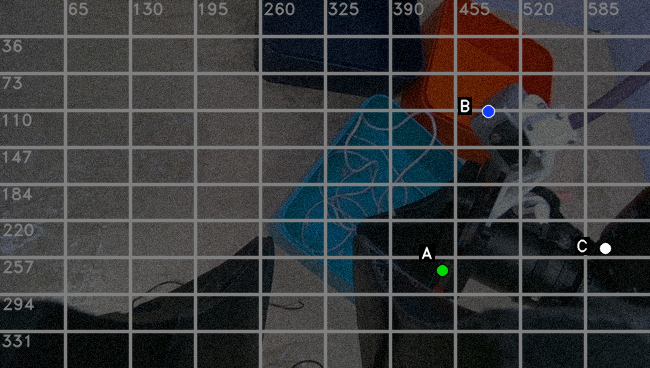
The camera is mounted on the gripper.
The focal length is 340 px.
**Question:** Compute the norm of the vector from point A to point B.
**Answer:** 11.7 centimeters

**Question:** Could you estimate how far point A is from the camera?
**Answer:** 23.9 centimeters

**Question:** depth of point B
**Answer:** 18.2 centimeters

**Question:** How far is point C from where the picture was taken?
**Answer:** 18.4 centimeters

